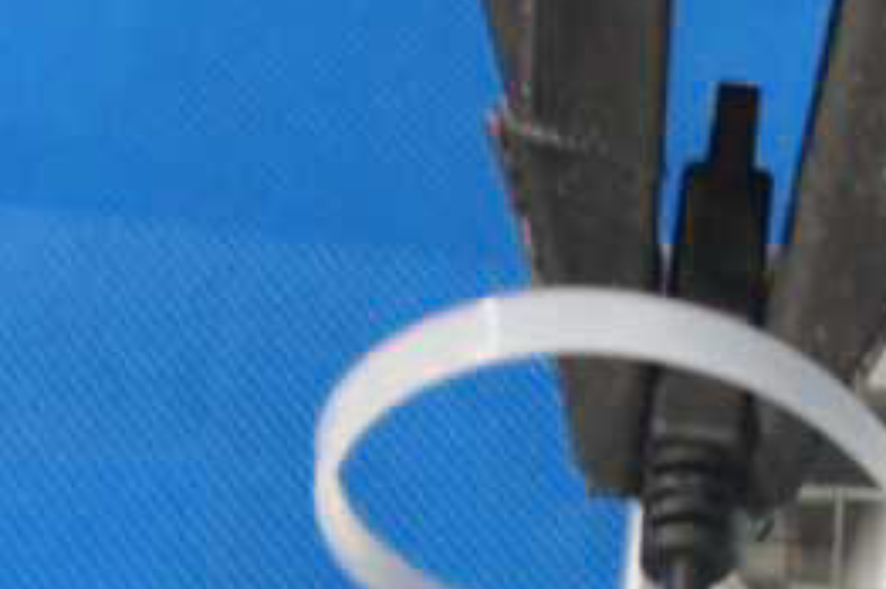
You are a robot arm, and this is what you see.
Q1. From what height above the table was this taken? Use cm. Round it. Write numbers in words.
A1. Nineteen centimetres

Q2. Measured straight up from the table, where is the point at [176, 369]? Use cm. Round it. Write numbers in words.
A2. Zero centimetres

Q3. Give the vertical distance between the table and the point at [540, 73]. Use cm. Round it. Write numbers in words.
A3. Nine centimetres

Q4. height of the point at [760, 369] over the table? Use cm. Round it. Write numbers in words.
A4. Eight centimetres

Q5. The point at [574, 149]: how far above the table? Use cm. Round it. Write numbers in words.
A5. Nine centimetres

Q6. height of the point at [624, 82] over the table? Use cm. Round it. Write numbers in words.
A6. Nine centimetres

